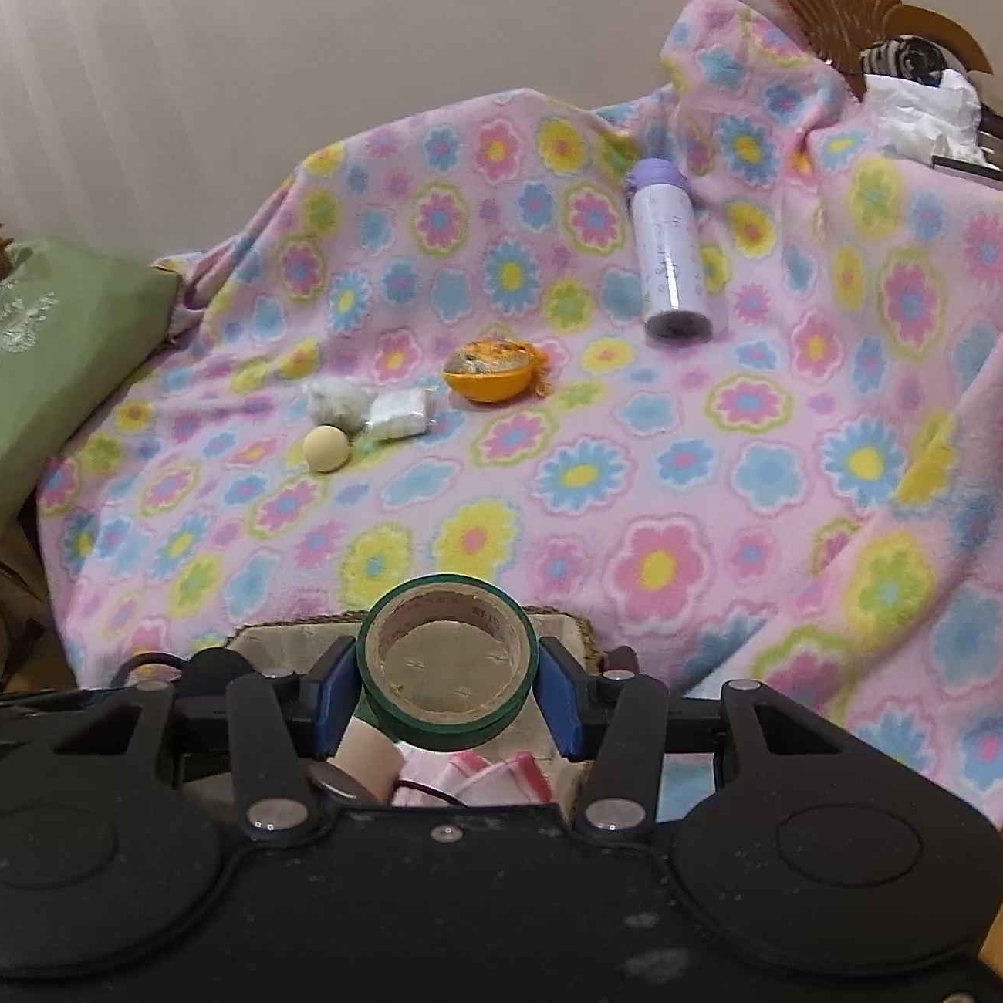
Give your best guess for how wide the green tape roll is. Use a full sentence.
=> The real width of the green tape roll is roughly 4.0 cm.
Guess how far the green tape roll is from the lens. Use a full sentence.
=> The green tape roll sits 14.4 cm from the camera.
